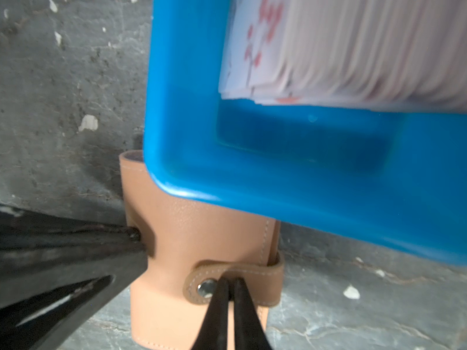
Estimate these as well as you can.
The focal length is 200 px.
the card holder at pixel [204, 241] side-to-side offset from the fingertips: left 14 millimetres
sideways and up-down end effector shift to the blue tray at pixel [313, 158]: right 33 millimetres / up 56 millimetres
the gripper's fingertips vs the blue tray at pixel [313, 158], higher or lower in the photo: lower
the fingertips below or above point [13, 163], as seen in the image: below
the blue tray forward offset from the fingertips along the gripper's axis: 16 millimetres
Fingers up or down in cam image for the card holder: up
